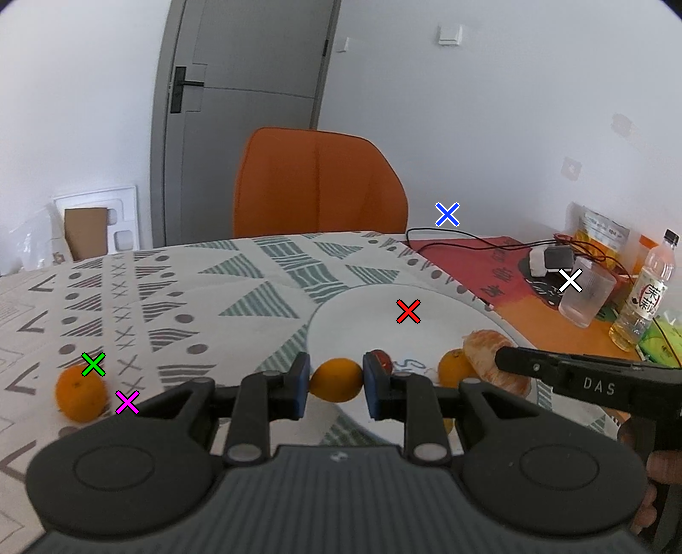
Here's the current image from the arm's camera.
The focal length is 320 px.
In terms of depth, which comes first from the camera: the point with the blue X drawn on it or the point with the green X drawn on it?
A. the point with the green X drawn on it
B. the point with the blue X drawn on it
A
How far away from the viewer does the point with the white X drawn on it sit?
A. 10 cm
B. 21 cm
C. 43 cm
C
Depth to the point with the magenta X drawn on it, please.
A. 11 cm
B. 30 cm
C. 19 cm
C
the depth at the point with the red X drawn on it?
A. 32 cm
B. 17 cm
A
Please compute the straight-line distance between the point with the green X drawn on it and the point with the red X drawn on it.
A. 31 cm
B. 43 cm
A
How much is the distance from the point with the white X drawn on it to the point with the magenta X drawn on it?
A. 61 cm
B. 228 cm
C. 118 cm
A
